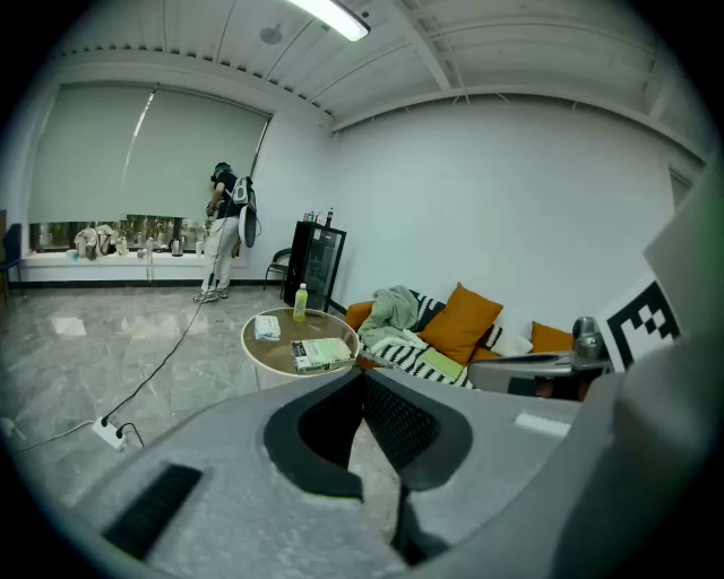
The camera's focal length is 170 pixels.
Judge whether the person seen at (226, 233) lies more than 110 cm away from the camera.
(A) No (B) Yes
B
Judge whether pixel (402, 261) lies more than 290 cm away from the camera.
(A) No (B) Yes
A
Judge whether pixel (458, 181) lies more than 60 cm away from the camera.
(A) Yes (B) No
A
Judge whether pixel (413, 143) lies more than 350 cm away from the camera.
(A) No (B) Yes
A
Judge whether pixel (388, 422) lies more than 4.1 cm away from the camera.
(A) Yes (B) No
A
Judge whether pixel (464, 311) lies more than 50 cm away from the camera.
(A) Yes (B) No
A
